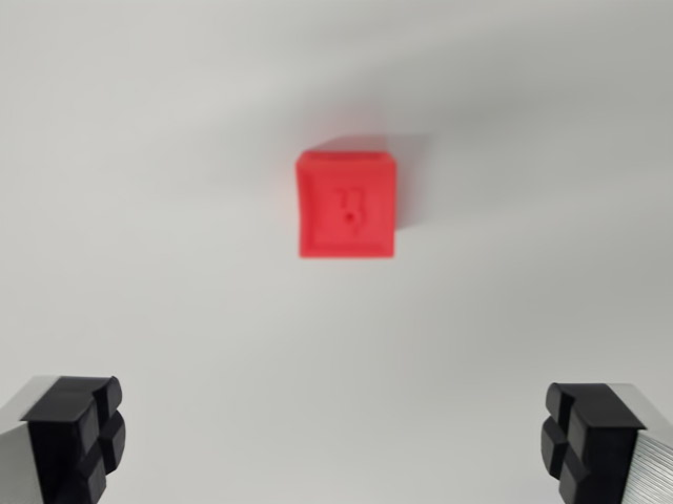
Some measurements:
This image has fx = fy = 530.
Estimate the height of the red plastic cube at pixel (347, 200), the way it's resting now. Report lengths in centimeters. 5.2 centimetres.
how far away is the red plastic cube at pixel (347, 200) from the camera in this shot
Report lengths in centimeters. 29.1 centimetres.
